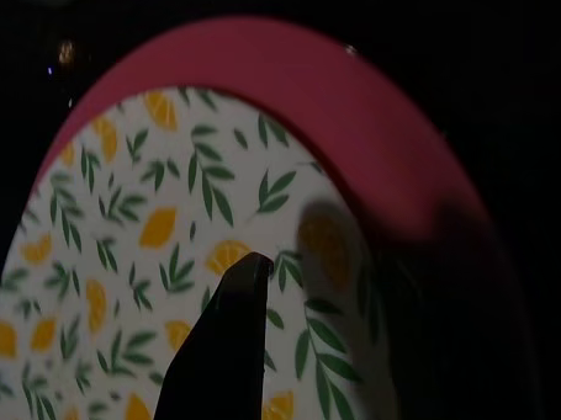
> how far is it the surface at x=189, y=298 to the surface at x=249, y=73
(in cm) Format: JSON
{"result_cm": 7.1}
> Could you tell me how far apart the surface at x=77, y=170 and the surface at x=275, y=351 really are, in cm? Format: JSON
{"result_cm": 11.5}
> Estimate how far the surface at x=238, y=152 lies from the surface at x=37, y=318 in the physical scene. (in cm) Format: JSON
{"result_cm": 12.4}
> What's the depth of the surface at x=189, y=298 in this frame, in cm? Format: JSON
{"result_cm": 15.8}
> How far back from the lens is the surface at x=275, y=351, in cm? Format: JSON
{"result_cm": 13.6}
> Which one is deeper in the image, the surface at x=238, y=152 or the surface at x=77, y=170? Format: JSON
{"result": "surface at x=77, y=170"}
